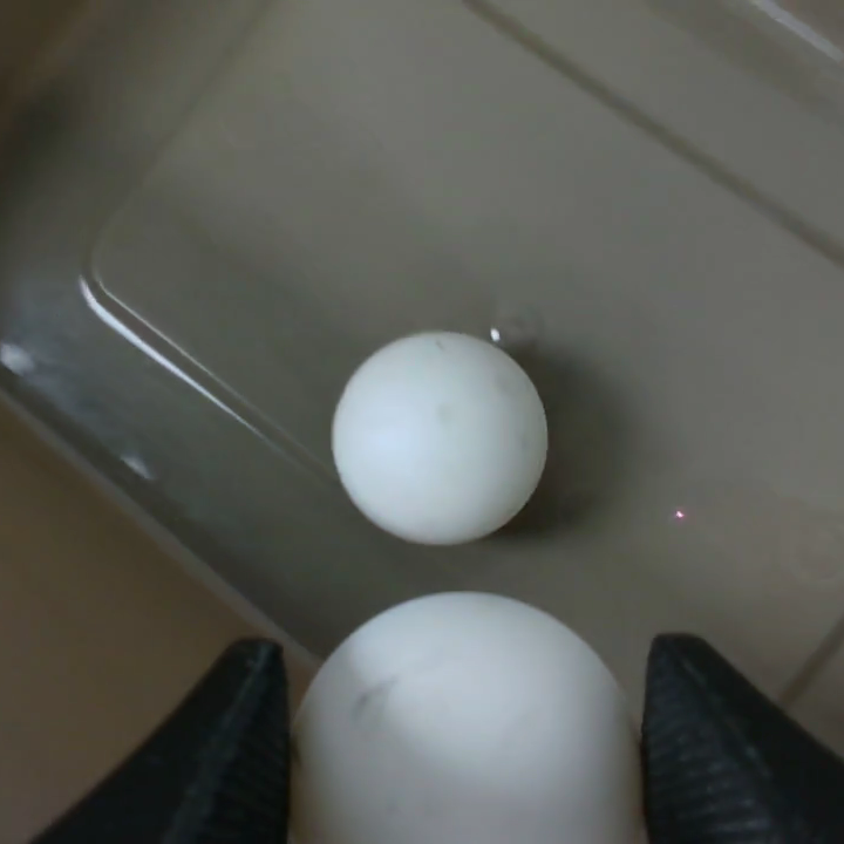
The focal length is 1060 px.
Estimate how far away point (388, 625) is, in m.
0.113
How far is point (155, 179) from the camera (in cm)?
22.8
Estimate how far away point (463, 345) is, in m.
0.183
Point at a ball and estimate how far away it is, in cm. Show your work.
Position in the image: (438, 420)
Endpoints: (332, 438), (546, 438)
Span in the image = 546 − 332 = 214 px
Actual span ≈ 3.8 cm
Depth = focal length × actual span ÷ span in the image = 1060 × 3.8 ÷ 214 = 18.8 cm
